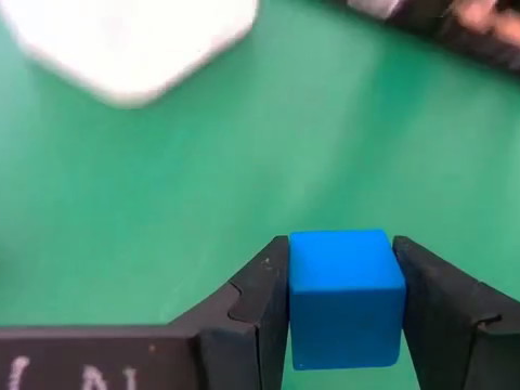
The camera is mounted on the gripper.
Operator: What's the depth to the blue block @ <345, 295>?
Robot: 86 millimeters.
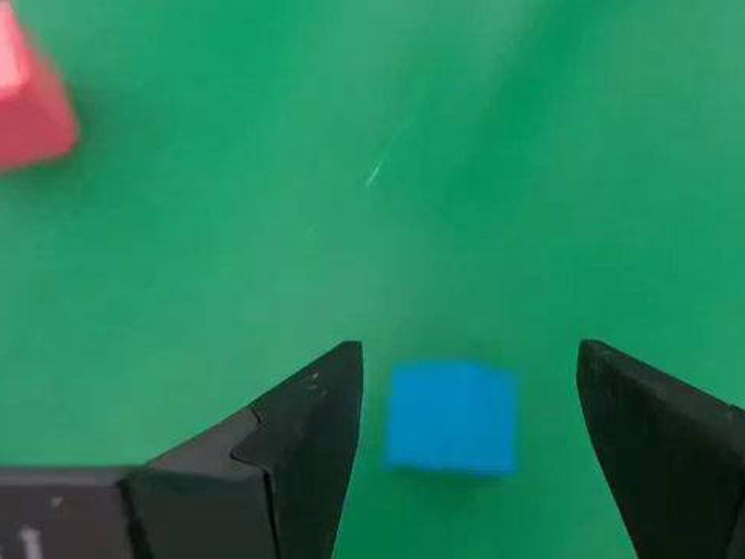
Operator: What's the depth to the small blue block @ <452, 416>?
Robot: 136 millimeters.
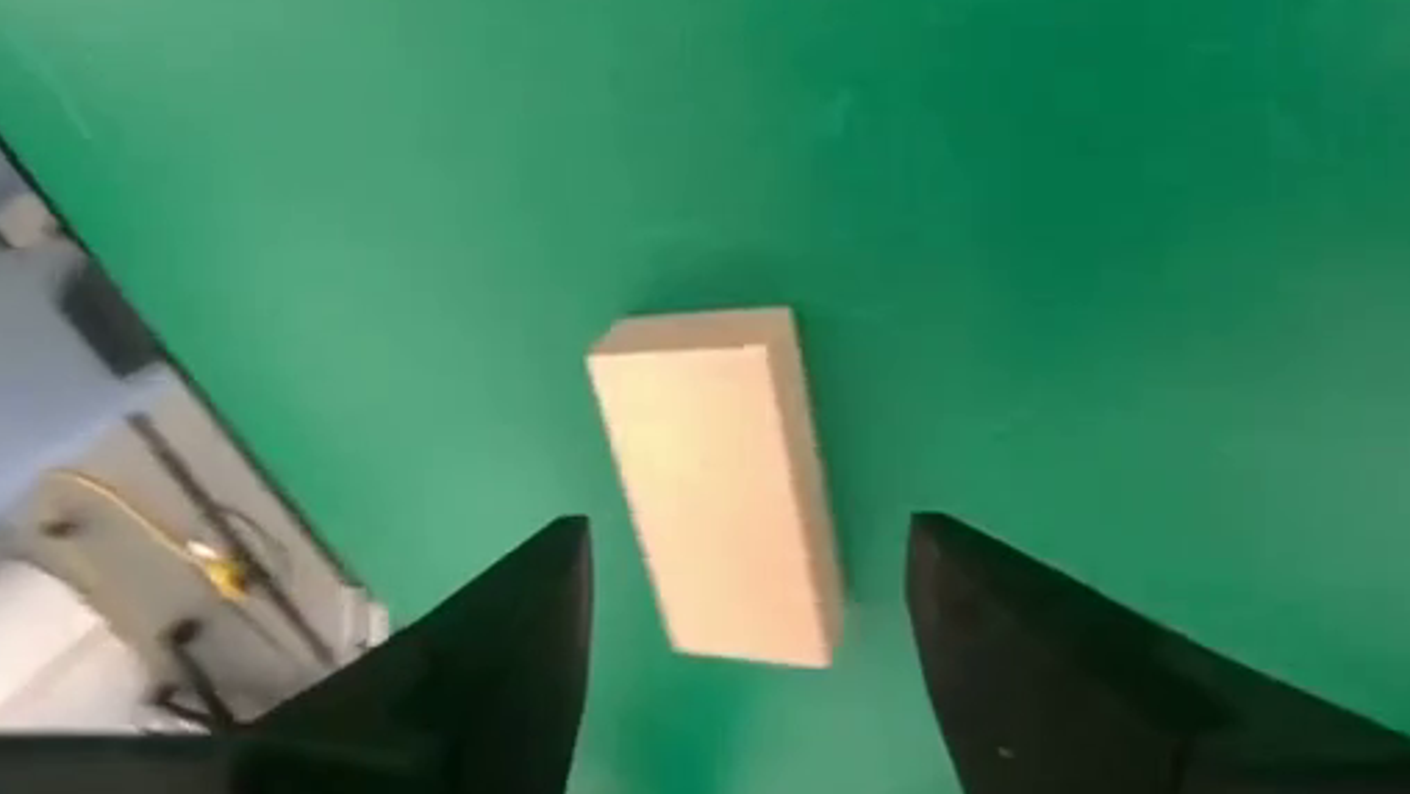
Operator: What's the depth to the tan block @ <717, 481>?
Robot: 148 millimeters.
